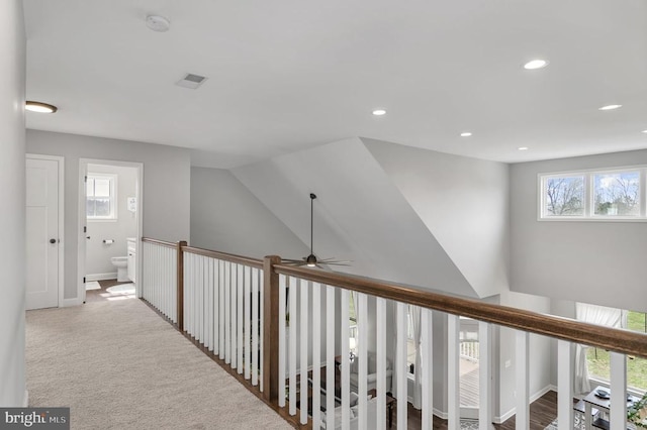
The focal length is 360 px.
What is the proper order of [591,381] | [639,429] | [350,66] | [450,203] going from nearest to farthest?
[350,66] → [639,429] → [450,203] → [591,381]

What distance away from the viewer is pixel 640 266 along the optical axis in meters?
5.62

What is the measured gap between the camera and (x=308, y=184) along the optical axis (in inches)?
259

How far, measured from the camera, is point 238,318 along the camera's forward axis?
2707 millimetres

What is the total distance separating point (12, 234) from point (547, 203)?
7697mm

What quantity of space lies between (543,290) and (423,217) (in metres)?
3.22

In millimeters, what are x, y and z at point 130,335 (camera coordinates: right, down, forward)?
(-1873, 1175, 3516)

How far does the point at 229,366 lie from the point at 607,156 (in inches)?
261

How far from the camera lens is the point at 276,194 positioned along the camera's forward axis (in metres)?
7.68

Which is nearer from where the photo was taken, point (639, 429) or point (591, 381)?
point (639, 429)

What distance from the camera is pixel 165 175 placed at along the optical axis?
550 cm

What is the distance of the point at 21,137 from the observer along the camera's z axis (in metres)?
1.91

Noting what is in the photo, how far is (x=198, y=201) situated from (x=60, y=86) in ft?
14.2

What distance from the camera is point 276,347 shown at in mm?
2328

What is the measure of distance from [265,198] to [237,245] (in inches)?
48.0

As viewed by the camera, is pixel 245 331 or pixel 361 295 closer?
pixel 361 295

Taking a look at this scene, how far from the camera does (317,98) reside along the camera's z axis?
3348mm

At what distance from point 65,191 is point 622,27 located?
589 cm

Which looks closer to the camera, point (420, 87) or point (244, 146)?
point (420, 87)

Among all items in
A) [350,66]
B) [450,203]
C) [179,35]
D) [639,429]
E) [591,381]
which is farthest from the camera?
[591,381]

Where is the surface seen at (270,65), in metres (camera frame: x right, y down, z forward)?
(-0.39, -1.10, 2.65)

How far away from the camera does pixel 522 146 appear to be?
214 inches

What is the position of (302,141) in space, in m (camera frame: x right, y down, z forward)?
(-0.30, -1.05, 5.18)
